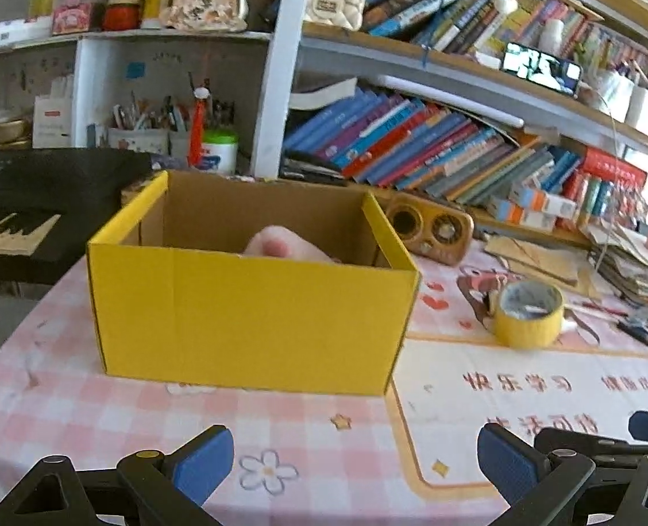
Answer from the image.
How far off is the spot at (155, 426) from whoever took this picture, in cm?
~27.7 centimeters

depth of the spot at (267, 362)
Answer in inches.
~12.5 inches

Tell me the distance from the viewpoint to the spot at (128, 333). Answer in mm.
~297 millimeters

